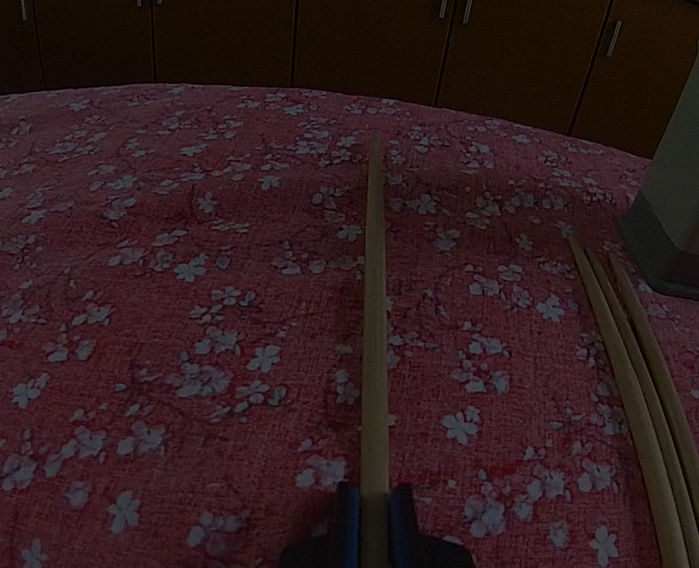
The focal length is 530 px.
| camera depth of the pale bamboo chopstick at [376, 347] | 15.7 cm |
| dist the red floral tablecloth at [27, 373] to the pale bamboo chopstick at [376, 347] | 10.9 cm |
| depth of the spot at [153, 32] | 123.8 cm |
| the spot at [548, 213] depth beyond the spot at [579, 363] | 6.8 cm |
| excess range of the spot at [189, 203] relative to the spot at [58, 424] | 8.0 cm |
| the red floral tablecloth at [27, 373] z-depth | 14.1 cm |
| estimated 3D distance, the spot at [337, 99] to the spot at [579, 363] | 21.3 cm |
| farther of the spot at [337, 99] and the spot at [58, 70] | the spot at [58, 70] |
